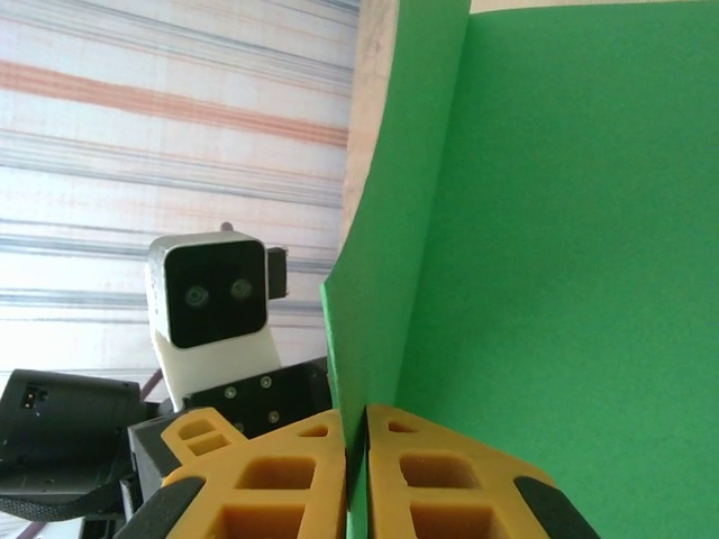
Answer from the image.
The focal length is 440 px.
> Who is nearer to the camera, the point at (156, 192) or the point at (166, 244)?
the point at (166, 244)
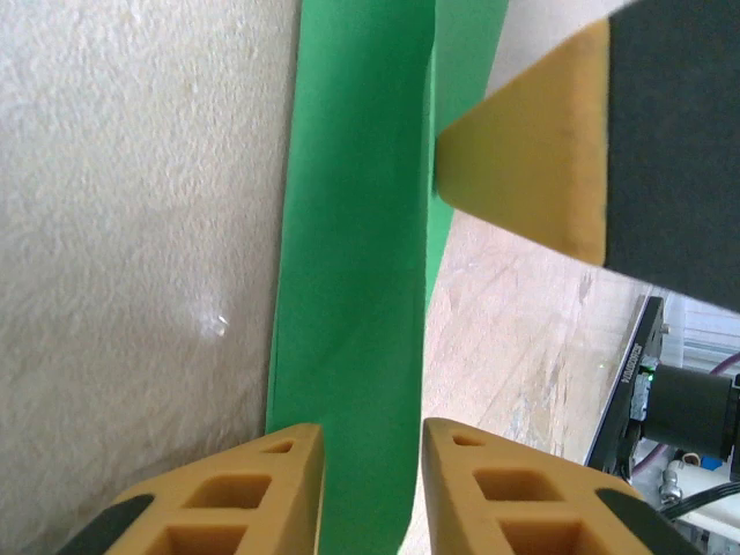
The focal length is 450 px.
> Who is nearer to the camera, the point at (419, 522) or the point at (229, 31)?
the point at (229, 31)
